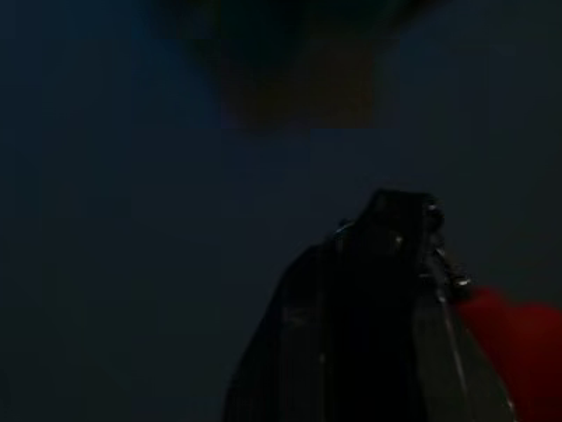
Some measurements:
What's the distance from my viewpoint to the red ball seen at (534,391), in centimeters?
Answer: 8.5 centimeters from the camera.
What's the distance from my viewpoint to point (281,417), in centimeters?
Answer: 6.8 centimeters from the camera.
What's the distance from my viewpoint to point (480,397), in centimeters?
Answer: 6.7 centimeters from the camera.
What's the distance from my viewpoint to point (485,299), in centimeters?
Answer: 10.0 centimeters from the camera.
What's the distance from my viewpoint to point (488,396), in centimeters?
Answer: 6.7 centimeters from the camera.
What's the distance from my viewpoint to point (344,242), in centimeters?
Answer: 9.1 centimeters from the camera.
